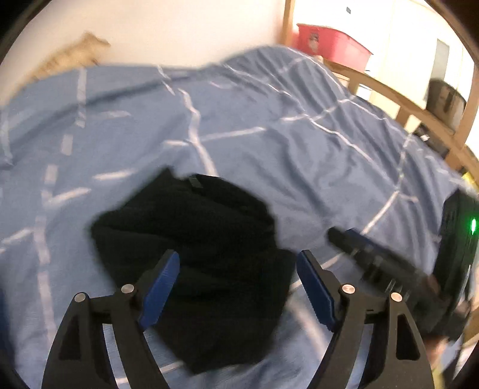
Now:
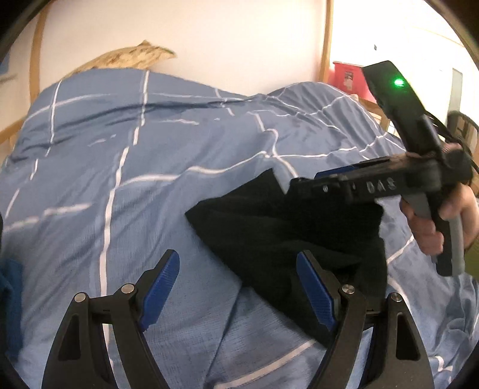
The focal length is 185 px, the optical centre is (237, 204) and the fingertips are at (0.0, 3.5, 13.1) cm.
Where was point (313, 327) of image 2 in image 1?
[184, 350]
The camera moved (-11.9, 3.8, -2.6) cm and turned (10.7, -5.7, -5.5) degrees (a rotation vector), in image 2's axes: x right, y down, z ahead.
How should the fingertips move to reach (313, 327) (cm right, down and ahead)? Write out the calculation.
In image 1: (184, 350)
Lens distortion: too large to triangulate
Depth by eye ≈ 12.1 cm
Right of the camera ≈ 6.5 cm
Down from the camera ≈ 10.5 cm
From the fingertips = (right, down, depth) - fingertips = (6.5, 10.5, 12.1) - (0.0, 3.5, 13.1) = (6.5, 7.0, -1.0) cm
If I closed now, would that point be between the fingertips? no
